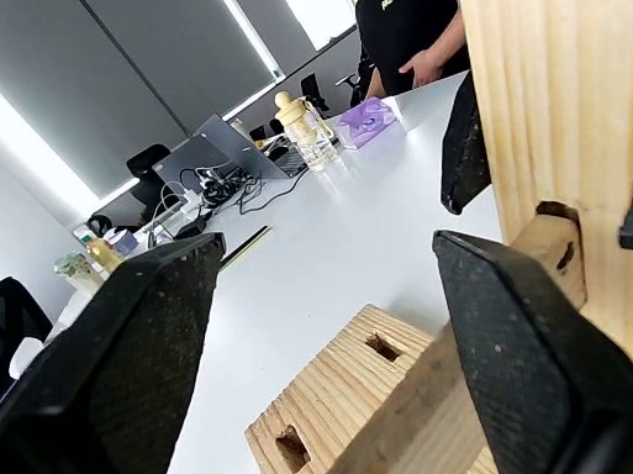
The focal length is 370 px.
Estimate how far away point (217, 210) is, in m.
1.147
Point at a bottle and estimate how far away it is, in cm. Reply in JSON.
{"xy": [307, 131], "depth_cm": 83.6}
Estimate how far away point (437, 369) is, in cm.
8.9
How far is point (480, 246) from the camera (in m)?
0.080
